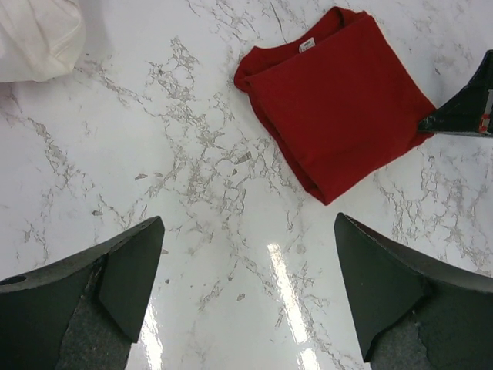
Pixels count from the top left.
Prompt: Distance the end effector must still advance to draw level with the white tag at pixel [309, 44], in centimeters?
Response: 34 cm.

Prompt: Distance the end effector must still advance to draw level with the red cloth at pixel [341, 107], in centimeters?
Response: 24 cm.

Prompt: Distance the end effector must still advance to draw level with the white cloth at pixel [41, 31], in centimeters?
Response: 21 cm.

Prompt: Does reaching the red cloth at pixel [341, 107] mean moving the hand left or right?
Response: Pretty sure it's right.

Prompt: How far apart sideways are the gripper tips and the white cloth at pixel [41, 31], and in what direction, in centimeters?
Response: I'd say 19 cm left.

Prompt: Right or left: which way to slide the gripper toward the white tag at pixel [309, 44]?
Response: Should be right.

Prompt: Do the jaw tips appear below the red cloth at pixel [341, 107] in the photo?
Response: Yes.

